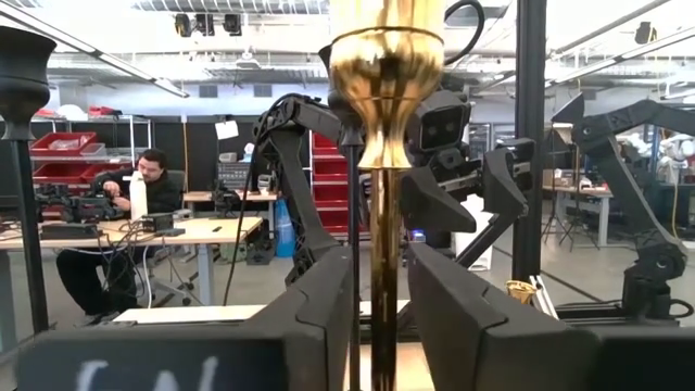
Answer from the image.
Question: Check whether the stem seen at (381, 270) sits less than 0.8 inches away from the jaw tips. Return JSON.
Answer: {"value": false}

